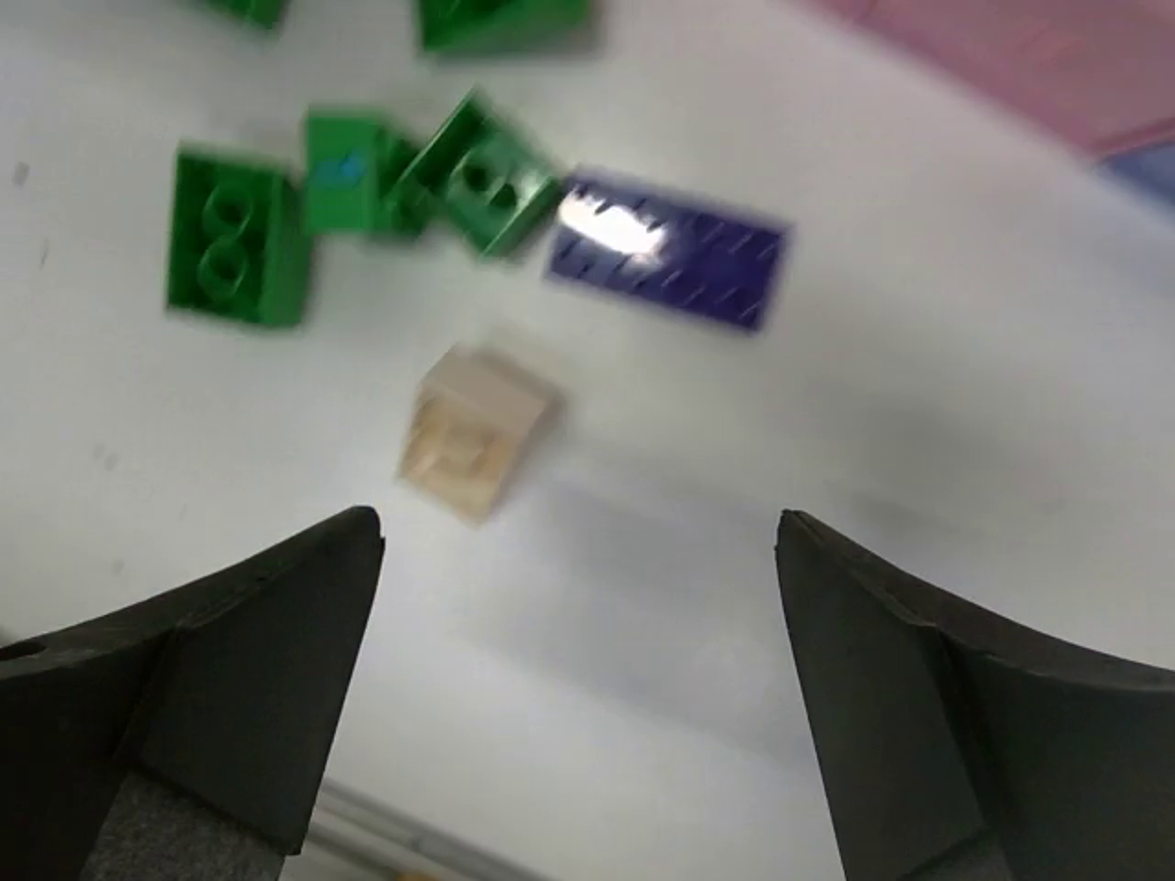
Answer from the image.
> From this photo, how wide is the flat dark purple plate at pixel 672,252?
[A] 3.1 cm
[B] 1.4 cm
A
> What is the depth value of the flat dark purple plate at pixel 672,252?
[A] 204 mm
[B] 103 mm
A
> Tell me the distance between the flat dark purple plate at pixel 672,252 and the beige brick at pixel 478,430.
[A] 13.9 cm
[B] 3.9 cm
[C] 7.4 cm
C
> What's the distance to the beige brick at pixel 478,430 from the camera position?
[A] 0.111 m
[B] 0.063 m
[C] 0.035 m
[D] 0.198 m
D
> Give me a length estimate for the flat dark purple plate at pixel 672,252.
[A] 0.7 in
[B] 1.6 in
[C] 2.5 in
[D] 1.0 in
C
